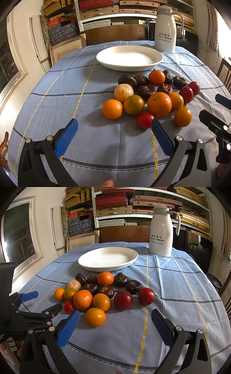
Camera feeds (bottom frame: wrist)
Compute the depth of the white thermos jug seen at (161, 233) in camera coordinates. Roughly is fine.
35 centimeters
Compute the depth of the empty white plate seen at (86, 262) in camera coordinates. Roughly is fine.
38 centimeters
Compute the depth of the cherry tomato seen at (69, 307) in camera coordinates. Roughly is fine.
17 centimeters
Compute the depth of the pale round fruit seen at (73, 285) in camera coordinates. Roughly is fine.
22 centimeters
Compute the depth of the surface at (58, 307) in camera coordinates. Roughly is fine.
14 centimeters
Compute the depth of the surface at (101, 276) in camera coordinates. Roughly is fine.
23 centimeters
